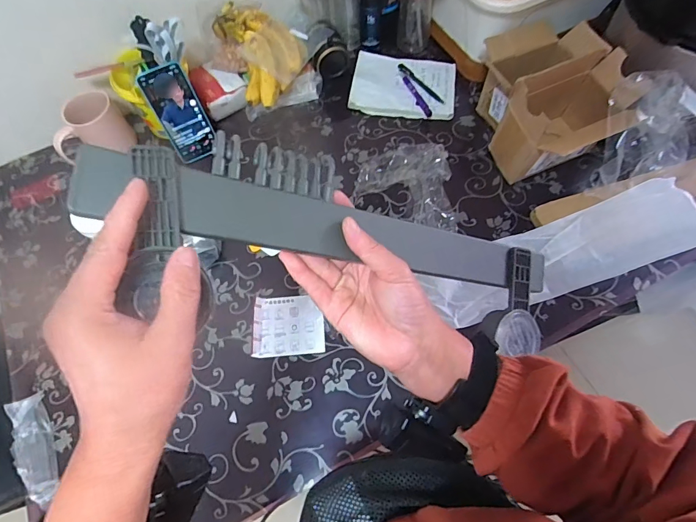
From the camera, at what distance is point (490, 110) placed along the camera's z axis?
75.7 cm

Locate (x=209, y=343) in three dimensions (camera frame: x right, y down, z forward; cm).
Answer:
(-21.7, 13.0, 63.8)

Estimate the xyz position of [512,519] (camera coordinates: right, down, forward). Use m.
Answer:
(0.115, 0.181, 0.285)

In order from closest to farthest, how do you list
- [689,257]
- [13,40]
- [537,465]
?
1. [537,465]
2. [13,40]
3. [689,257]

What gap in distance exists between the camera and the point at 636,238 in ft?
2.03

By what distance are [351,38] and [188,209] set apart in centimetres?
81.4

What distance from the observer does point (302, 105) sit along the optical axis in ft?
2.76

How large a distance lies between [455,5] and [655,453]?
0.80 meters

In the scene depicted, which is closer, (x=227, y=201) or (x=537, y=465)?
(x=227, y=201)

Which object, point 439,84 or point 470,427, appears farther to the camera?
point 439,84

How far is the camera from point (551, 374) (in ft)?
0.96

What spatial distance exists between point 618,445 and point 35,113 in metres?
1.08

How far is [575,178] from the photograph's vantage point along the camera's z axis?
0.75 metres

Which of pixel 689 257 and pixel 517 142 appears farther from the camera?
pixel 689 257

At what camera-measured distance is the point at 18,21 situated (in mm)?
755

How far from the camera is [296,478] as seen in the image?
55.3 cm

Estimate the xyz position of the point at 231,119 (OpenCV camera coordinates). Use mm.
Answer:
(-239, -290, 835)

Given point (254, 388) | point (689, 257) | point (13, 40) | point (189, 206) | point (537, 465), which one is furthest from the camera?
point (689, 257)

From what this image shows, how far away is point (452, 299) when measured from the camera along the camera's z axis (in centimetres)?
61.5

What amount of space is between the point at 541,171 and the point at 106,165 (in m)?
0.69

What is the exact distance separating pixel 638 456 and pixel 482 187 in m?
0.53

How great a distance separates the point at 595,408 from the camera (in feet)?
0.96

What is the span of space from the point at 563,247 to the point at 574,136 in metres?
0.18
